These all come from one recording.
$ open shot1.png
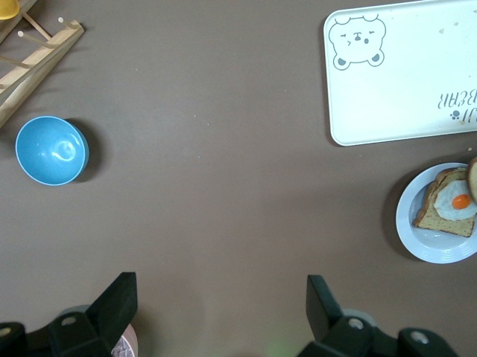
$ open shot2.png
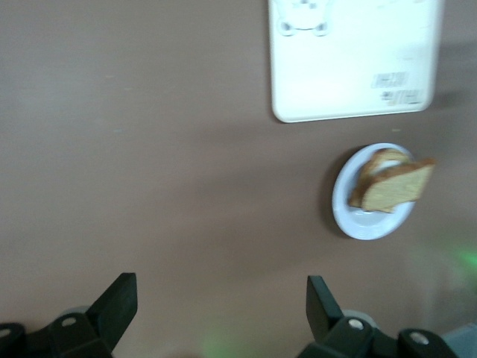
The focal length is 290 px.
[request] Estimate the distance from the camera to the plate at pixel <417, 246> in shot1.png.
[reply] 62.0 cm.
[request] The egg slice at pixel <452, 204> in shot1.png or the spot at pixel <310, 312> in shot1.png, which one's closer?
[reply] The spot at pixel <310, 312> in shot1.png.
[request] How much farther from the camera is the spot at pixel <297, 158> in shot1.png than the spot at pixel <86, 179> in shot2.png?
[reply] 14.0 cm.
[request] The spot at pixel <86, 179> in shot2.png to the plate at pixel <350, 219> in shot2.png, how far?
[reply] 53.4 cm.
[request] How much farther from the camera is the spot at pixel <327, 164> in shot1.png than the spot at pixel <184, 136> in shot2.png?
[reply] 11.0 cm.
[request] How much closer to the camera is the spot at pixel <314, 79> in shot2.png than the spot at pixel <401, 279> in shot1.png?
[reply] 10.4 cm.
